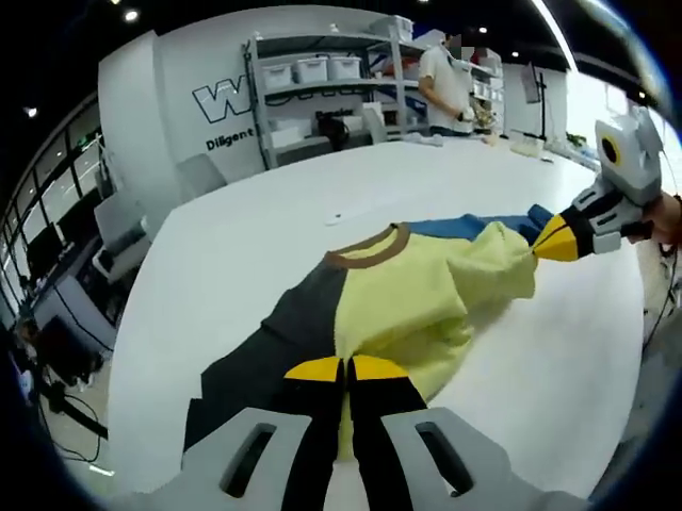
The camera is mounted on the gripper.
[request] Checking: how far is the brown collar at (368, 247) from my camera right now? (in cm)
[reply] 32.6
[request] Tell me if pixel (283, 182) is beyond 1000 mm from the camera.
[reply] no
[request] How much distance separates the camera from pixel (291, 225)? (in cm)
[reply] 42.6
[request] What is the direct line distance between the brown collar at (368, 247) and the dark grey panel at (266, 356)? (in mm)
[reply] 201
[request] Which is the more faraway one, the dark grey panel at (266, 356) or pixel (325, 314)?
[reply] pixel (325, 314)
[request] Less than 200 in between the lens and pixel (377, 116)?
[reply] yes
